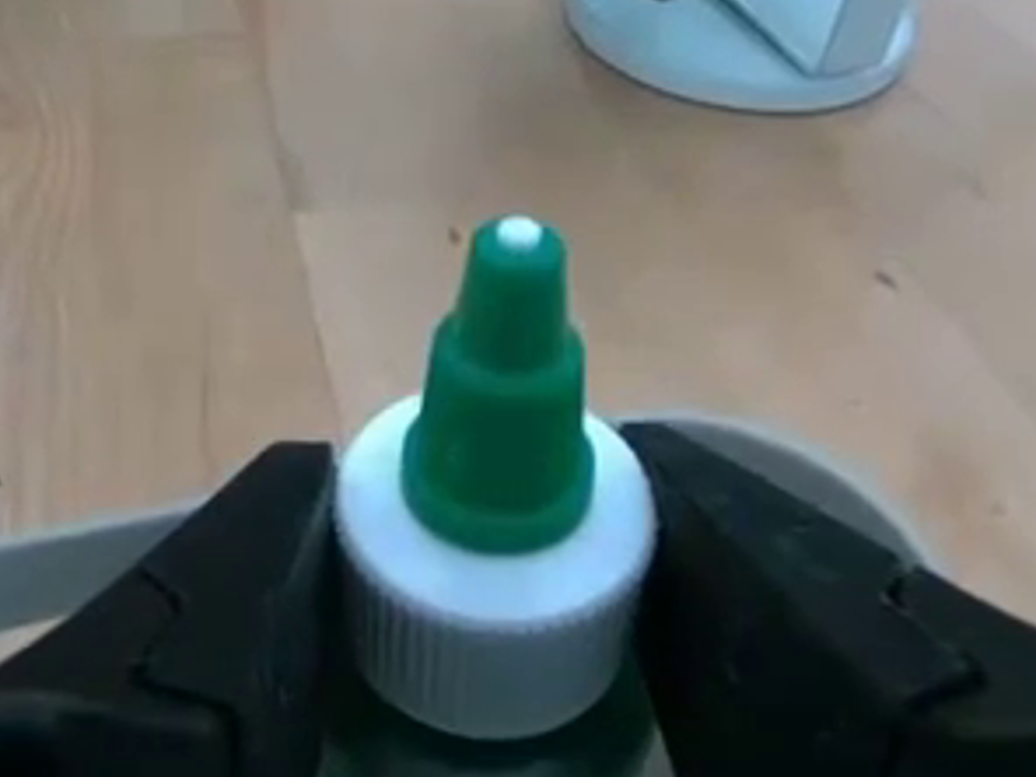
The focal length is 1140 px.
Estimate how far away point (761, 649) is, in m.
0.075
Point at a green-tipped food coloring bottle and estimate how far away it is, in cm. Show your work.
Location: (498, 463)
Edges: (344, 558), (649, 558)
Apparent size = 649 - 344 = 305 px
True size ≈ 2.3 cm
Depth = focal length * true size / apparent size = 1140 * 2.3 / 305 = 8.6 cm
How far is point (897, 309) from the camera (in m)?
0.223
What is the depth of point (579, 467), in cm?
8.4
